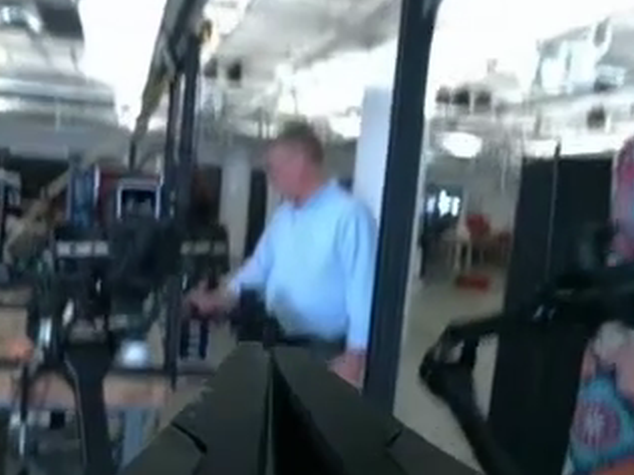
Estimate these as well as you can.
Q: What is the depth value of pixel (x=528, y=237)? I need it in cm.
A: 328.9 cm
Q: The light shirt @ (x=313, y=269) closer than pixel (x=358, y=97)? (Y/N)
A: Y
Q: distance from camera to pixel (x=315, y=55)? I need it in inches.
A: 226.1 in
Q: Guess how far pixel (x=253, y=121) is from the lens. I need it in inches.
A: 224.9 in
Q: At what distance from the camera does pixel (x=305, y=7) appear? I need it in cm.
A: 511.8 cm
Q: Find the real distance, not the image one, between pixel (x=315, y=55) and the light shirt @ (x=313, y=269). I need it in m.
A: 3.876 m
